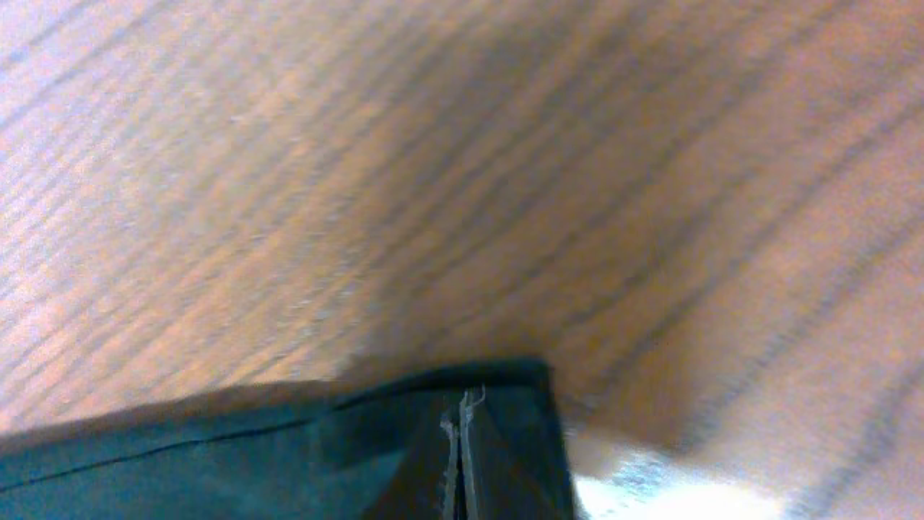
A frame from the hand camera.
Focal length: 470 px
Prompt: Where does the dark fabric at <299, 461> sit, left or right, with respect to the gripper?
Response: left

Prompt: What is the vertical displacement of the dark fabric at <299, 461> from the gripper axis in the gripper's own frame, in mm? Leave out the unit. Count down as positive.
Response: +24

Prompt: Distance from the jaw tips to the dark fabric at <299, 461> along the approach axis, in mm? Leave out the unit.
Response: 14

